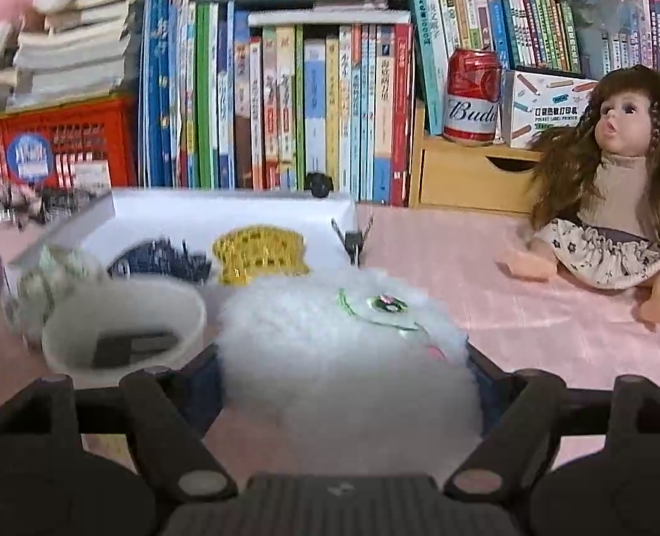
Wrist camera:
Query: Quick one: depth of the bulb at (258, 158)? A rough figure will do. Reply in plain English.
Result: I don't see the bulb anywhere in the frame.
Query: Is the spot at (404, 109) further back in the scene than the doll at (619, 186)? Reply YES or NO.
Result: YES
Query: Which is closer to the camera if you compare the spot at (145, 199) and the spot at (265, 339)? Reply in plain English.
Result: The spot at (265, 339) is nearer.
